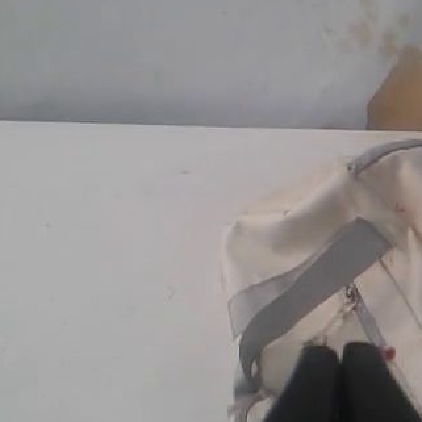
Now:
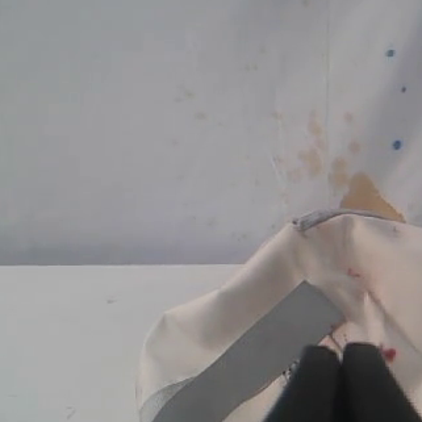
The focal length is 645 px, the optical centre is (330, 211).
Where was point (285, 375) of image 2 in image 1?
[344, 290]
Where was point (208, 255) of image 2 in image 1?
[265, 115]
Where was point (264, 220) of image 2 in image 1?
[317, 86]
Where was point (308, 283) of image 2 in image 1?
[361, 218]
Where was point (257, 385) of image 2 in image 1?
[319, 300]
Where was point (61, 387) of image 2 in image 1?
[159, 268]
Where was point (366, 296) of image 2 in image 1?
[409, 230]
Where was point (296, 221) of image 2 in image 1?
[350, 166]
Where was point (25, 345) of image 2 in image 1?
[122, 222]
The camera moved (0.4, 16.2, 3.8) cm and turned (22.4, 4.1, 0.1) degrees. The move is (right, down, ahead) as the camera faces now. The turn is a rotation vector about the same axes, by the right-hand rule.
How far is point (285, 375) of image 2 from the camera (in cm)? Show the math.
Same point in image 1: (344, 290)
Lens distortion: small
Without the rotation = (344, 290) rotated by (-22.4, -4.1, -0.1) degrees = (296, 575)
Disparity in y = 575 - 375 = 200 px
Pixels from centre = 575 - 211 = 364 px
Depth = (focal length * move down - pixels from centre * move ahead) / disparity = (645 * 16.2 - 364 * 3.8) / 200 = (10449 - 1383.2) / 200 = 9065.8 / 200 = 45.3 cm
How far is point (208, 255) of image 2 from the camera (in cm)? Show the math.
Same point in image 1: (265, 115)
Lens distortion: small
Without the rotation = (265, 115) rotated by (-22.4, -4.1, -0.1) degrees = (216, 372)
Disparity in y = 372 - 255 = 117 px
Pixels from centre = 372 - 211 = 161 px
Depth = (focal length * move down - pixels from centre * move ahead) / disparity = (645 * 16.2 - 161 * 3.8) / 117 = (10449 - 611.8) / 117 = 9837.2 / 117 = 84.1 cm
